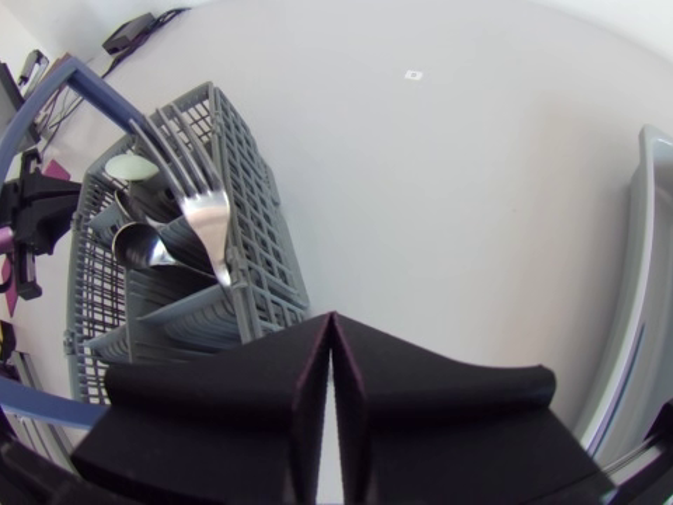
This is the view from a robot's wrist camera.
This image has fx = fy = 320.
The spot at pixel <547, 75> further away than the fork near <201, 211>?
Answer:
yes
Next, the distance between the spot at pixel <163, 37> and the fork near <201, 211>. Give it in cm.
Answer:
Roughly 79.1 cm.
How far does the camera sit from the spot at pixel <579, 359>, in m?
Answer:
That's 0.173 m.
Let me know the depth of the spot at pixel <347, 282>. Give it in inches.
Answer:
9.7 in from the camera.
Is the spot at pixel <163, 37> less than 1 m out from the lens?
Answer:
yes
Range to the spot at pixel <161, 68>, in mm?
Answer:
Roughly 506 mm.
